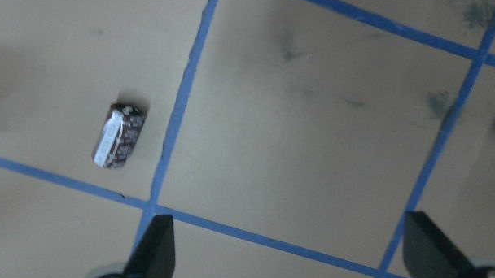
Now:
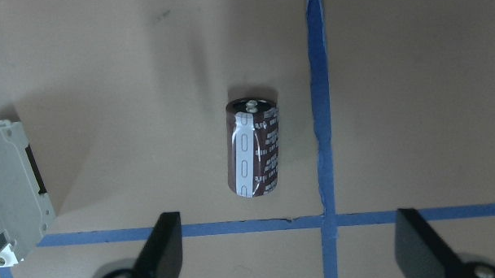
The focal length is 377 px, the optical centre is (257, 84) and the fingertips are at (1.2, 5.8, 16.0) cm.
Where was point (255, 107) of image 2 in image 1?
[128, 111]
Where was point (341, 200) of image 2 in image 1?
[163, 196]
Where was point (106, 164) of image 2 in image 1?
[15, 109]
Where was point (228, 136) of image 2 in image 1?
[104, 122]
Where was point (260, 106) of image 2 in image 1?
[132, 112]
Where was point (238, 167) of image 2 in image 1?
[102, 145]
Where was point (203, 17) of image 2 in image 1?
[122, 44]
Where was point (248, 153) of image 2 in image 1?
[111, 138]
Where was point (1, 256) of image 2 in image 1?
out of view
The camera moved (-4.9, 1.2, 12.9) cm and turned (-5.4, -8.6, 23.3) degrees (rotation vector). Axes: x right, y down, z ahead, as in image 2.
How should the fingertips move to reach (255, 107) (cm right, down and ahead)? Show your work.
Match in image 1: (128, 111)
Lens distortion: small
Without the rotation = (128, 111) rotated by (5.4, 8.6, -23.3) degrees = (201, 112)
Parallax in x = 201 − 255 = -54 px
Pixels from centre = 201 − 257 = -56 px
Depth = (focal length × move right − pixels from centre × move ahead) / parallax = (377 × (-4.9) − (-56) × 12.9) / (-54) = (-1847.3 − (-722.4)) / (-54) = -1124.9 / (-54) = 20.8 cm
Right of the camera = (x − centre x) × depth / focal length = (255 − 257) × 20.8 / 377 = -0.1 cm
Down from the camera = (y − centre y) × depth / focal length = (107 − 84) × 20.8 / 377 = 1.3 cm
Offset = (right, down, depth) − fingertips = (-0.1, 1.3, 20.8) − (1.2, 5.8, 16.0) = (-1.3, -4.5, 4.8) cm
Between the fingers? no
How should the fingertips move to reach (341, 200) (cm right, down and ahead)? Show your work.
Match in image 1: (163, 196)
Lens distortion: small
Without the rotation = (163, 196) rotated by (5.4, 8.6, -23.3) degrees = (264, 173)
Parallax in x = 264 − 341 = -77 px
Pixels from centre = 264 − 257 = 7 px
Depth = (focal length × move right − pixels from centre × move ahead) / parallax = (377 × (-4.9) − 7 × 12.9) / (-77) = (-1847.3 − 90.3) / (-77) = -1937.6 / (-77) = 25.2 cm
Right of the camera = (x − centre x) × depth / focal length = (341 − 257) × 25.2 / 377 = 5.6 cm
Down from the camera = (y − centre y) × depth / focal length = (200 − 84) × 25.2 / 377 = 7.8 cm
Offset = (right, down, depth) − fingertips = (5.6, 7.8, 25.2) − (1.2, 5.8, 16.0) = (4.4, 2.0, 9.2) cm
Between the fingers? no
